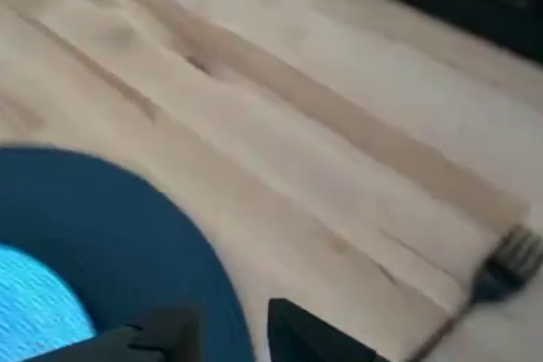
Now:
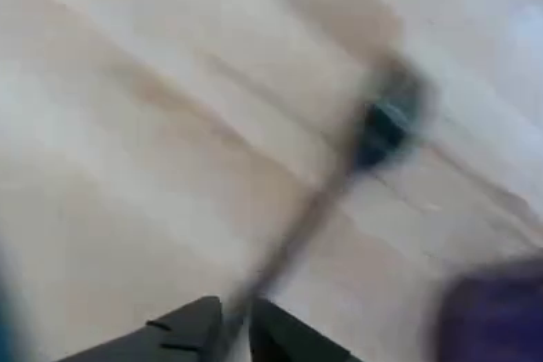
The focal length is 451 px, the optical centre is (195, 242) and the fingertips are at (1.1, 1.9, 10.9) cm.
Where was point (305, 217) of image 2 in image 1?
[440, 329]
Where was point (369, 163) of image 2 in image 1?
[489, 296]
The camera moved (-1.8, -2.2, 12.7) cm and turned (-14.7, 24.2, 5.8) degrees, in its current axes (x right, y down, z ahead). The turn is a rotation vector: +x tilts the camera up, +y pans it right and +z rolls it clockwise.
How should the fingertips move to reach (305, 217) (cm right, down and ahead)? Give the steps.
Match in image 1: (440, 329)
Lens distortion: small
Without the rotation = (440, 329) rotated by (14.7, -24.2, -5.8) degrees = (228, 194)
Shift in x = 228 − 305 = -77 px
Pixels from centre = 228 − 195 = 33 px
Depth = (focal length × move right − pixels from centre × move ahead) / shift = (451 × (-1.8) − 33 × 12.7) / (-77) = (-811.8 − 419.1) / (-77) = -1230.9 / (-77) = 16.0 cm
Right of the camera = (x − centre x) × depth / focal length = (305 − 195) × 16.0 / 451 = 3.9 cm
Down from the camera = (y − centre y) × depth / focal length = (217 − 242) × 16.0 / 451 = -0.9 cm
From the fingertips = (right, down, depth) − fingertips = (3.9, -0.9, 16.0) − (1.1, 1.9, 10.9) = (2.8, -2.8, 5.1) cm
Between the fingers? no
